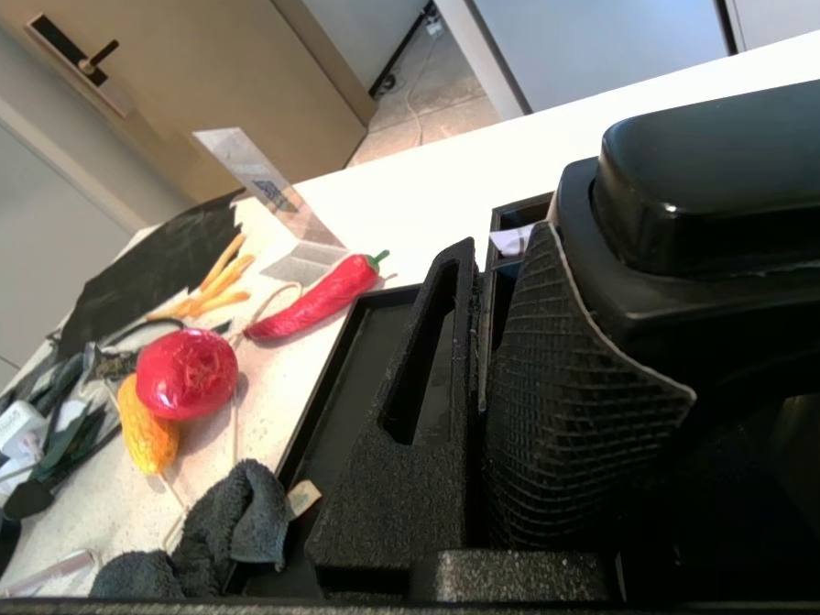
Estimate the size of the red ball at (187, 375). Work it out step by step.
True size ≈ 7.4 cm
Opposite edges: (187, 329), (187, 419)
Size in pixels = 419 - 329 = 90 px
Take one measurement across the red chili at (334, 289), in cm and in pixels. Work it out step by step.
True size ≈ 14.3 cm
Opposite edges: (264, 339), (388, 252)
Size in pixels = sqrt((388 - 264)^2 + (339 - 252)^2) = 151 px
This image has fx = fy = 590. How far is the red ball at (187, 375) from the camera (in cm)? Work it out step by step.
Distance = focal length * true size / size in pixels = 590 * 7.4 / 90 = 48.5 cm
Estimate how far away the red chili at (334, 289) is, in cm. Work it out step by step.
Distance = focal length * true size / size in pixels = 590 * 14.3 / 151 = 55.9 cm
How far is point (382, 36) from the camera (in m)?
3.49
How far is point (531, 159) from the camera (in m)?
0.55
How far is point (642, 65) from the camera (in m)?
1.77
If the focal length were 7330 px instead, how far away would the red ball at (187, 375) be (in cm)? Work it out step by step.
Distance = focal length * true size / size in pixels = 7330 * 7.4 / 90 = 602.7 cm
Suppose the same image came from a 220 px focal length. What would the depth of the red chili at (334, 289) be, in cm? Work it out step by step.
Distance = focal length * true size / size in pixels = 220 * 14.3 / 151 = 20.8 cm
